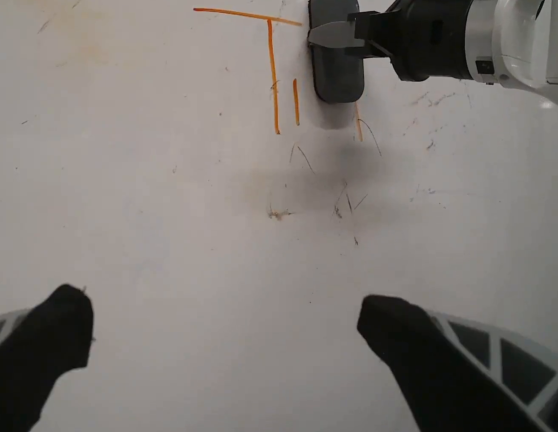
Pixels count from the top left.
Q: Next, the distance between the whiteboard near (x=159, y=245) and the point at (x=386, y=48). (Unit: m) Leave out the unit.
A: 0.264
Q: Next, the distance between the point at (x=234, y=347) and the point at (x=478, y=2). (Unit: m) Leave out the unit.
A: 0.370
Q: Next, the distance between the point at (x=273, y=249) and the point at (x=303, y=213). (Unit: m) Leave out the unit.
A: 0.053
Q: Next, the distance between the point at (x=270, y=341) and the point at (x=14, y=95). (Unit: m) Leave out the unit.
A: 0.331
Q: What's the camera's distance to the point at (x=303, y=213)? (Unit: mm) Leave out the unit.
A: 447
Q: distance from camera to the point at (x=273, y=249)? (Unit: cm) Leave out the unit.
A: 42.7
